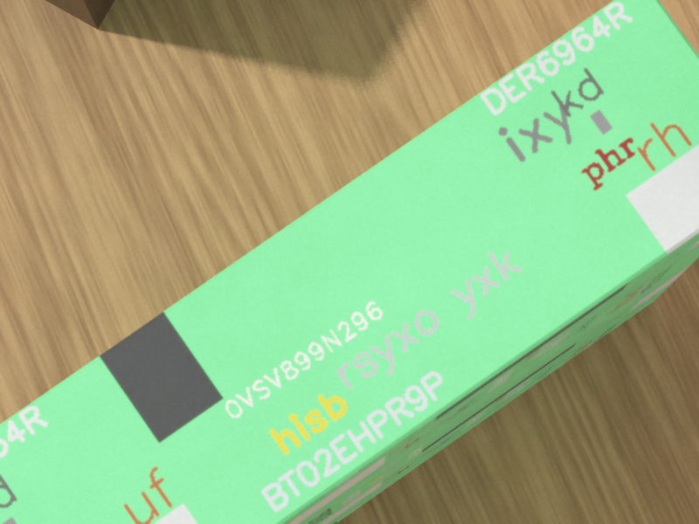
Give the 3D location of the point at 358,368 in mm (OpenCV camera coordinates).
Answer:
(2, 23, 617)

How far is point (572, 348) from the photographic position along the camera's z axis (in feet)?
2.66

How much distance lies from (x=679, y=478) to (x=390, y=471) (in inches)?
6.56

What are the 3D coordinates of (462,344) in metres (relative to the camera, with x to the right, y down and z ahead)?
(0.025, 0.018, 0.618)

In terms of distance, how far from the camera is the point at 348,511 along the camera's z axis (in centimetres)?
85.7

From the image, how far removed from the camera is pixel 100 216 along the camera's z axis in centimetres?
90.9

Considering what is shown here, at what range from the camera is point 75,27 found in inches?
36.07

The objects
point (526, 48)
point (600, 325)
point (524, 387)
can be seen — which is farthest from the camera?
point (526, 48)

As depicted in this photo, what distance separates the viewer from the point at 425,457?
33.92 inches

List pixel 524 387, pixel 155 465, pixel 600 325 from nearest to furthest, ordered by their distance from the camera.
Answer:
pixel 155 465 → pixel 600 325 → pixel 524 387

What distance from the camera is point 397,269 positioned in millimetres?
620

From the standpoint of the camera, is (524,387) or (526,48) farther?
(526,48)

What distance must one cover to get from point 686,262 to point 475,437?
16.4 centimetres

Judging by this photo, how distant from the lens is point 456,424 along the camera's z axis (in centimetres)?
76.4

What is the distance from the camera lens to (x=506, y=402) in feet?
2.87

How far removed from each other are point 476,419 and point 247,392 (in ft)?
0.77

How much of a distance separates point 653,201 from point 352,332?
72 mm

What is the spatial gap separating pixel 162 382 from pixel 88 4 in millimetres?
287

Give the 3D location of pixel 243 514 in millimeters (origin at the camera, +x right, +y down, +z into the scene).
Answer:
(-23, 55, 614)

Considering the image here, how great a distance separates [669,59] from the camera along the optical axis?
24.59 inches

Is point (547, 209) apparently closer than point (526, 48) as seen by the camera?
Yes

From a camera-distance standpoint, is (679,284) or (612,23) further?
(679,284)

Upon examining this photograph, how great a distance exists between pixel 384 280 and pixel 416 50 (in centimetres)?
30.5
